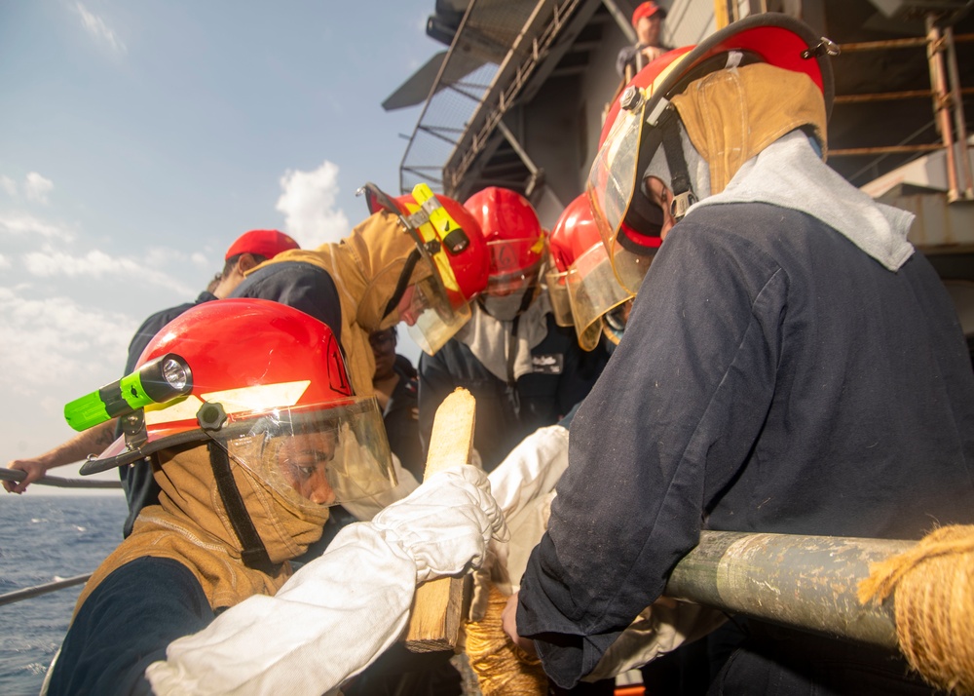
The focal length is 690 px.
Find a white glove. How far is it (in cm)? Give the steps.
Location: (444, 522)
Edges: (390, 544), (493, 500)
Size in the image = √((493 − 390)² + (544 − 500)²) = 112 px
Physical size ≈ 11.0 cm
Distance from the camera = focal length × physical size / size in the image = 690 × 11.0 / 112 = 67.8 cm
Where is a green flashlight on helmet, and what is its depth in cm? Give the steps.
Location: (132, 392)
Edges: (65, 419), (189, 368)
Size in the image = √((189 − 65)² + (419 − 368)²) = 134 px
Physical size ≈ 14.4 cm
Distance from the camera = focal length × physical size / size in the image = 690 × 14.4 / 134 = 74.1 cm
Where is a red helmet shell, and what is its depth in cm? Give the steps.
Location: (250, 361)
Edges: (137, 365), (342, 359)
Size in the image = √((342 − 137)² + (365 − 359)²) = 205 px
Physical size ≈ 24.2 cm
Distance from the camera = focal length × physical size / size in the image = 690 × 24.2 / 205 = 81.5 cm
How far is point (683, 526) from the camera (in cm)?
58.1
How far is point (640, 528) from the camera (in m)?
0.588
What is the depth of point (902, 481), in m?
0.593
